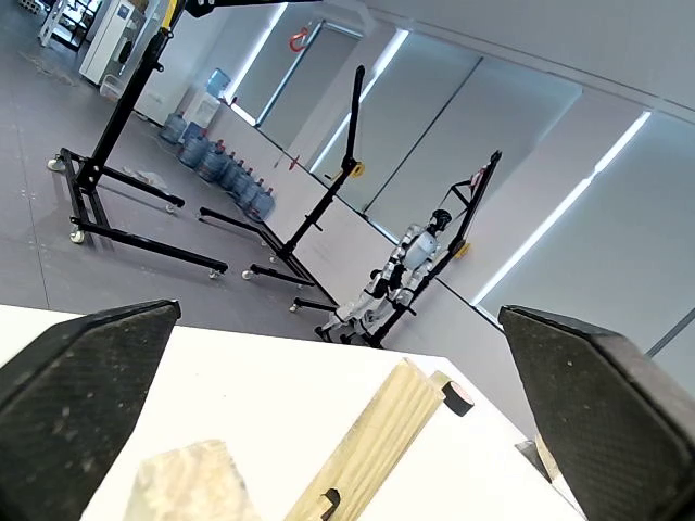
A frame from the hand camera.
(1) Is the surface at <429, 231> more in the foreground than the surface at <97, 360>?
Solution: no
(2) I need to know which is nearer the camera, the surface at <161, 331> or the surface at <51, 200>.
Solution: surface at <161, 331>
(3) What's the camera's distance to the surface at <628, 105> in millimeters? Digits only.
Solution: 2250
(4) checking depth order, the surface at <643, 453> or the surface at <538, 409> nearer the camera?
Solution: surface at <643, 453>
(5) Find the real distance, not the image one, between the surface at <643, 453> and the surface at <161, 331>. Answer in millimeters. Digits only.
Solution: 104
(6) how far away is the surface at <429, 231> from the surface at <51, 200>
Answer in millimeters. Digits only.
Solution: 2206
